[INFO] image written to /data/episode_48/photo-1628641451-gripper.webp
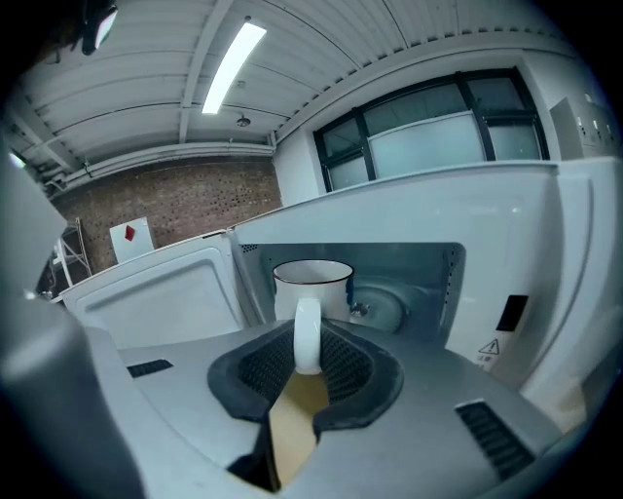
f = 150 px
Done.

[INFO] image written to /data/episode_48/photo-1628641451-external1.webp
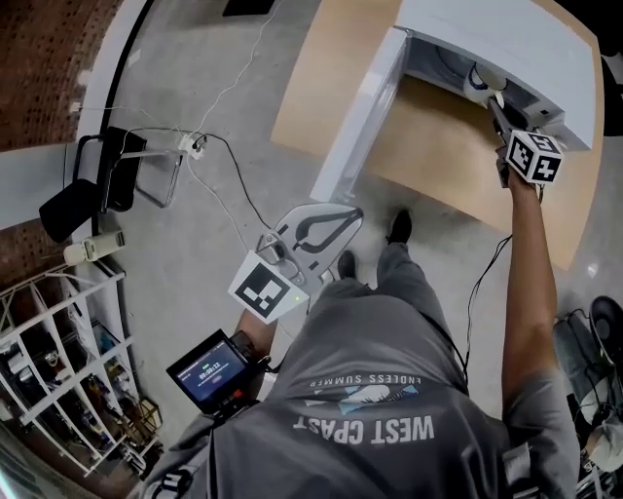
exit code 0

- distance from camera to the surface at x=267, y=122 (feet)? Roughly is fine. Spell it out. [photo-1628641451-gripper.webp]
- Seven feet.
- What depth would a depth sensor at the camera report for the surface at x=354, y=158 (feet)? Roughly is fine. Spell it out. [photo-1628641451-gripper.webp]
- Eight feet.
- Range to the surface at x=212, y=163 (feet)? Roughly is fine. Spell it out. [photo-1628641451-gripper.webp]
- Eight feet.
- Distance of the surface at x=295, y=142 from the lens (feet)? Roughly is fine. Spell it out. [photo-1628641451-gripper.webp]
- Nine feet.
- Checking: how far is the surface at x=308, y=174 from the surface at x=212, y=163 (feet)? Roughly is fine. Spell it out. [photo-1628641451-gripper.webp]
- Six feet.
